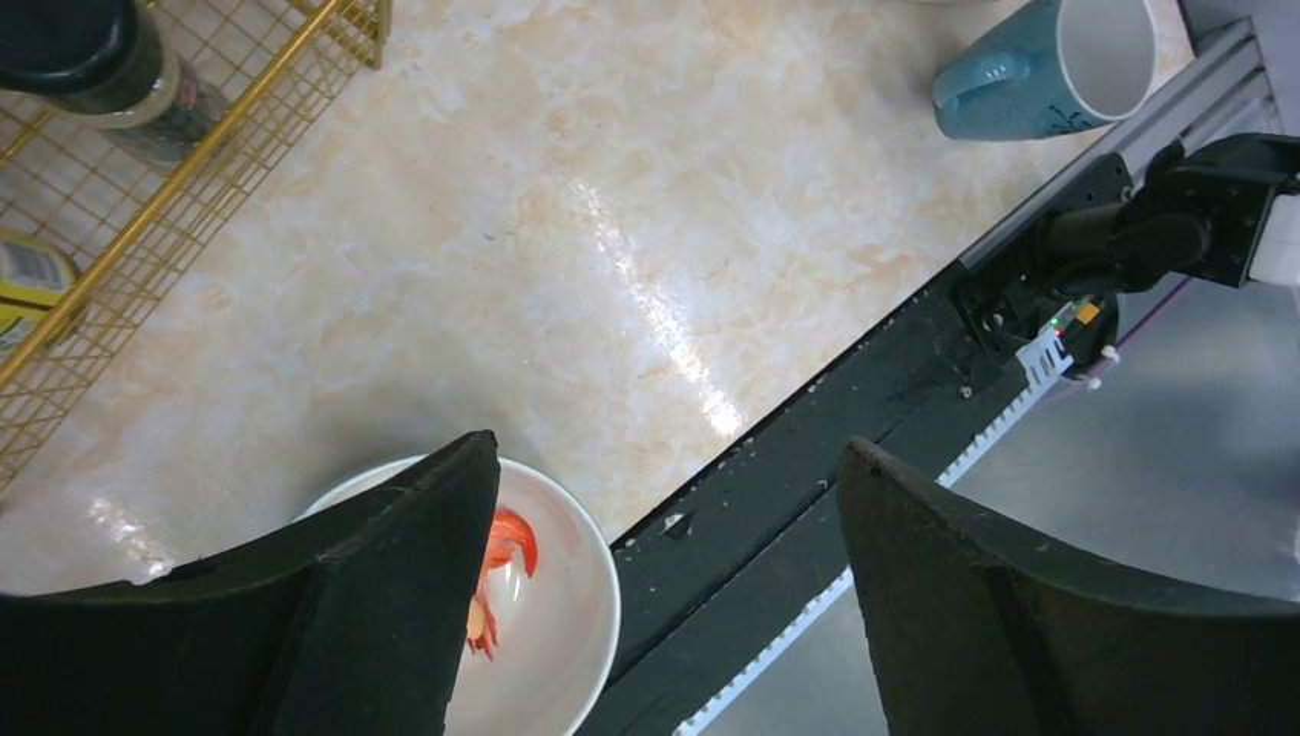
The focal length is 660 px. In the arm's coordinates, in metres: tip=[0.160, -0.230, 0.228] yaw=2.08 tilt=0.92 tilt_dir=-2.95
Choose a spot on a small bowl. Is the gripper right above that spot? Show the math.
Small bowl: at (526, 693)
Going straight down, the gripper lands at: (505, 399)
Offset right in the picture ≈ 0.006 m
Offset up in the picture ≈ -0.142 m
Picture right, in the arm's axes = (cos(yaw), sin(yaw)) = (cos(2.08), sin(2.08)) = (-0.487, 0.873)
Picture up, in the arm's axes = (-sin(yaw), cos(yaw)) = (-0.873, -0.487)
Move = offset right × picture right + offset up × picture up = 0.006 × (-0.487, 0.873) + (-0.142) × (-0.873, -0.487) = (0.121, 0.074) m
New position = tip + move = (0.160, -0.230) + (0.121, 0.074) = (0.281, -0.156) m
Distance to move = √(0.121² + 0.074²) = 0.142 m
Lined up (within 0.02 m)? 0.142 ≥ 0.02, so no
